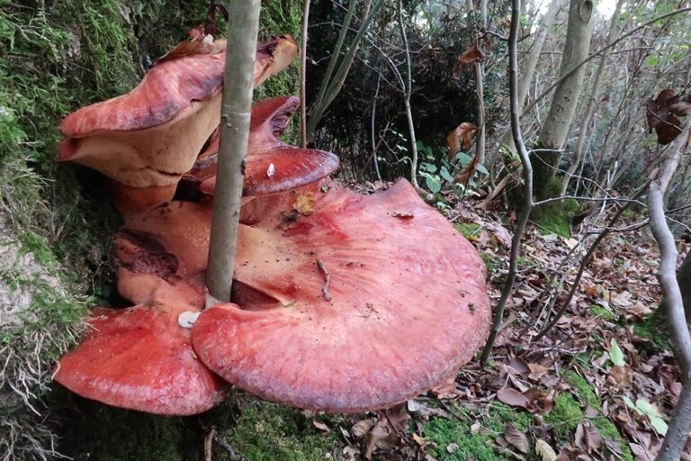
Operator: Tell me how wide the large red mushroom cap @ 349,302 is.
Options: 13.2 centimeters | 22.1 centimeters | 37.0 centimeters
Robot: 22.1 centimeters
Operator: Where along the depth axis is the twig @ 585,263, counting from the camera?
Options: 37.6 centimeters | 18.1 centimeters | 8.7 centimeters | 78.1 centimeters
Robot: 78.1 centimeters
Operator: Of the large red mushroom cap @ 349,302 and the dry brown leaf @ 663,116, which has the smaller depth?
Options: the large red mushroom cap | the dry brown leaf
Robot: the large red mushroom cap
